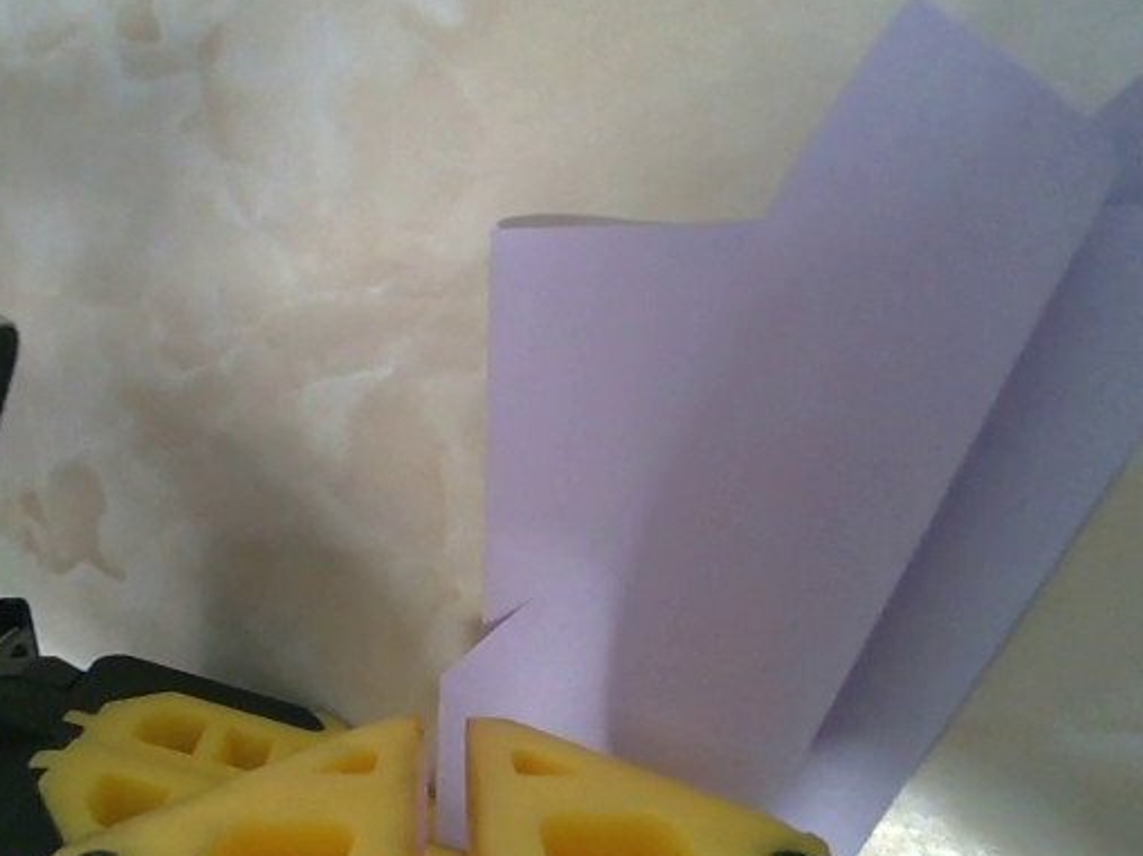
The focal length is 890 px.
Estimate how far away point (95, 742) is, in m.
0.13
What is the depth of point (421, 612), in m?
0.14
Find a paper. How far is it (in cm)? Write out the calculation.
Position in the image: (739, 407)
Edges: (491, 318), (915, 545)
Size in pixels = sqrt((915 - 491)**2 + (545 - 318)**2) = 481 px
Actual size ~ 5.8 cm
Depth = focal length * actual size / size in pixels = 890 * 5.8 / 481 = 10.7 cm
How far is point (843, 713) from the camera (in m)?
0.10
